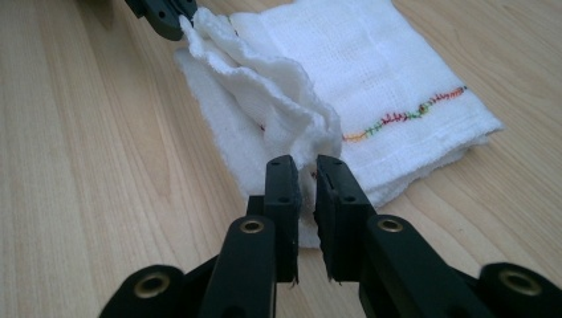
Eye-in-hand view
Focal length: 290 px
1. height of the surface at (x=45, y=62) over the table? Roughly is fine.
approx. 0 in
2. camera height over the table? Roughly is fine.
approx. 5 in
